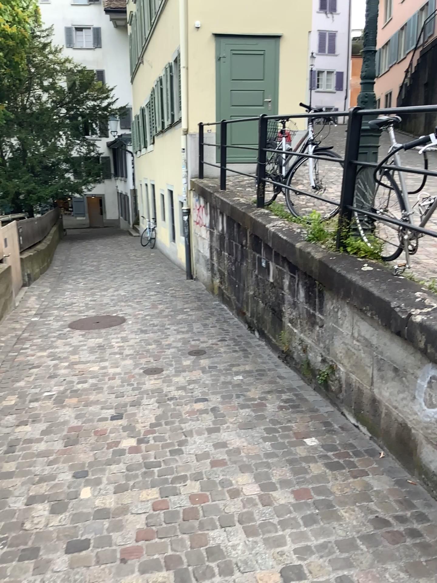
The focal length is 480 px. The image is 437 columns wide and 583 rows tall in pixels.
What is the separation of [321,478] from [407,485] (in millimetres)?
446

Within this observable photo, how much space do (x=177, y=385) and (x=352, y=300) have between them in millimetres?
1707

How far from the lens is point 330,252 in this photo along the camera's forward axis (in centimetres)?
352

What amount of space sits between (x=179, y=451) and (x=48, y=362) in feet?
7.60

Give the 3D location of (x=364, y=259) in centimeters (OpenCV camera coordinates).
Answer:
(98, -17, 324)

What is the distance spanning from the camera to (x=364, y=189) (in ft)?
11.6

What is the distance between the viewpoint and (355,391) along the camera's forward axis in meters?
3.22

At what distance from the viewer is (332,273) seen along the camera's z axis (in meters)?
3.28

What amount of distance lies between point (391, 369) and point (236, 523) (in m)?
1.20

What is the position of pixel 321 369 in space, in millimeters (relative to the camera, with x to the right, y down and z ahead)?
(804, 652, 3764)

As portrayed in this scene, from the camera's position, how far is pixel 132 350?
16.4 feet

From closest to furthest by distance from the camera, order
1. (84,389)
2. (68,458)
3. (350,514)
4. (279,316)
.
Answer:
(350,514) < (68,458) < (84,389) < (279,316)

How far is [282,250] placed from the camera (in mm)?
4121

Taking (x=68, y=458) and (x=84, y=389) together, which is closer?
(x=68, y=458)

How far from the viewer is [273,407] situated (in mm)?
3555

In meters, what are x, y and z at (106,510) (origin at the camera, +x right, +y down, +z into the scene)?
(-0.56, 1.14, 2.45)

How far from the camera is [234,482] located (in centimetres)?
263

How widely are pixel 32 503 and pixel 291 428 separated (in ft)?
5.35

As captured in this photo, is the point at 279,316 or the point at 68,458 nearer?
the point at 68,458

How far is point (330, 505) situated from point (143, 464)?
1.09m

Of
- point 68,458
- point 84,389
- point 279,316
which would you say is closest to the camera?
point 68,458

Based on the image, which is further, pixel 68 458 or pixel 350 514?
pixel 68 458

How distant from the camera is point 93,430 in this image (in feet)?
10.9
